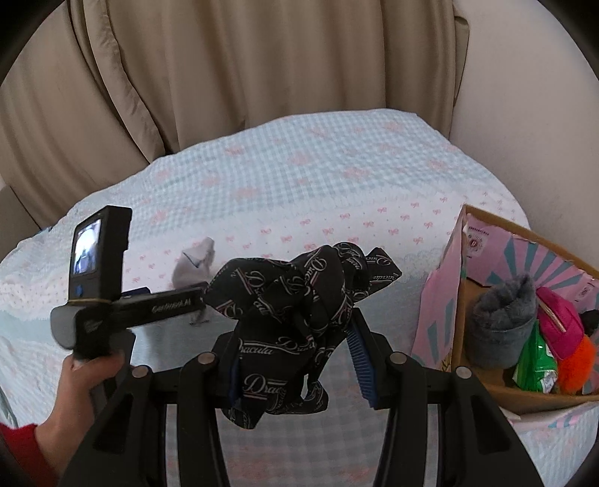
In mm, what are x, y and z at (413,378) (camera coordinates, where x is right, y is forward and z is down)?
(38, 62, 41)

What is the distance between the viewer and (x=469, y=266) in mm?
205

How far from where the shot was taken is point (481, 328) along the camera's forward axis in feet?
0.495

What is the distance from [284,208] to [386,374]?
0.978 ft

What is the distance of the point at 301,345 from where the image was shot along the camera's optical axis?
0.294 feet

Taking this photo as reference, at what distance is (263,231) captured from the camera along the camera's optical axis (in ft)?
1.032

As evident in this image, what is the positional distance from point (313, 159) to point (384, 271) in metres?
0.336

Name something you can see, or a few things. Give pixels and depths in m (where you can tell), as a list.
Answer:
- pale cloth (194, 262)
- bed cover (300, 168): 0.399 m
- black patterned cloth (295, 292): 0.096 m
- cardboard box (486, 247): 0.180 m

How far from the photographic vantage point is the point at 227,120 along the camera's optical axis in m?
0.640

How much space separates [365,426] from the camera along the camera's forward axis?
150mm

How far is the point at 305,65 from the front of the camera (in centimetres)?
51.4

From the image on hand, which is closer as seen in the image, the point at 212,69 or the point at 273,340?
the point at 273,340

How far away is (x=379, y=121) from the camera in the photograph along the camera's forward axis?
457mm

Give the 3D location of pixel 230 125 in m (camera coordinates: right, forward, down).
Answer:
(-0.230, 0.656, -0.426)

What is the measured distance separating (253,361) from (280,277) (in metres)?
0.037

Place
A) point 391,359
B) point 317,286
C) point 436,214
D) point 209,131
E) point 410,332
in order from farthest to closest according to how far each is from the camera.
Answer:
point 209,131, point 436,214, point 410,332, point 317,286, point 391,359

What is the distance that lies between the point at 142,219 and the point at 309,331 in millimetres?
430

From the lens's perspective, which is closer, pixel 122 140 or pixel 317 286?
pixel 317 286
